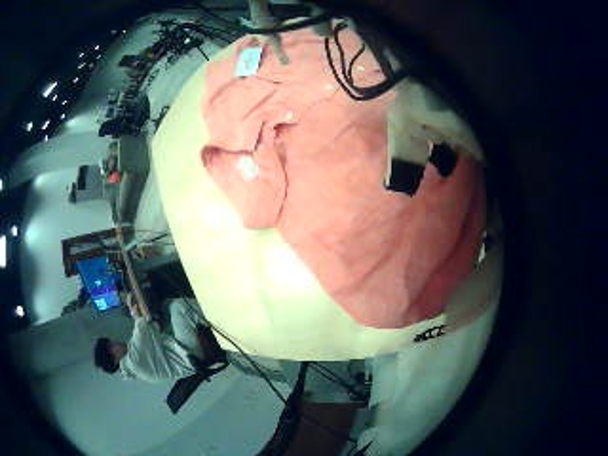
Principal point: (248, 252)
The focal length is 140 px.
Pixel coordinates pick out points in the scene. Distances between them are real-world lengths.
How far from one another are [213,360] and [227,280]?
42.59 inches

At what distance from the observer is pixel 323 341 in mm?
195

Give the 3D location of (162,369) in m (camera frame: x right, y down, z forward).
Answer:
(-0.620, 0.845, 0.732)

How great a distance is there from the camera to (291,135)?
0.492 feet

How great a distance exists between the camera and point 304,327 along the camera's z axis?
21.2 cm

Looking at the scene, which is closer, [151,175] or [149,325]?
[149,325]

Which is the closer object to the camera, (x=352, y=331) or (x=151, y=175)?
(x=352, y=331)

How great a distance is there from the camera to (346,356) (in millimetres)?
174

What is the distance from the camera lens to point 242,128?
170 mm

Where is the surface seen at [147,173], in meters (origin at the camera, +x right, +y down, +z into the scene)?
(-1.946, -1.525, 2.142)

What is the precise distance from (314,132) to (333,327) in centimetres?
27.6

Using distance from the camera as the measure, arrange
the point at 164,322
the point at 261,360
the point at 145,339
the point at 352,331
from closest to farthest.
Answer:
1. the point at 352,331
2. the point at 145,339
3. the point at 164,322
4. the point at 261,360

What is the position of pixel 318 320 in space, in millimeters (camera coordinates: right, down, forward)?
(109, 105, 196)

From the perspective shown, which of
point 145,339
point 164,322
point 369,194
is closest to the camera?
point 369,194

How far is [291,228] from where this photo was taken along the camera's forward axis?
0.596 ft

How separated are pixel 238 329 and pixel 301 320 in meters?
0.165

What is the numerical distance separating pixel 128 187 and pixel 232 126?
3.293 meters

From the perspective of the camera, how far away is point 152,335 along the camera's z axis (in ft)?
2.600

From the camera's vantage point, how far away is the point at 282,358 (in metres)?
0.257

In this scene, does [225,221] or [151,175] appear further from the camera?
[151,175]

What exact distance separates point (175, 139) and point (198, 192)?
20.4 centimetres

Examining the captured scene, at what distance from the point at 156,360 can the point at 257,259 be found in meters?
1.118

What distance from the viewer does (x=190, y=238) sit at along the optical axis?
33.4cm
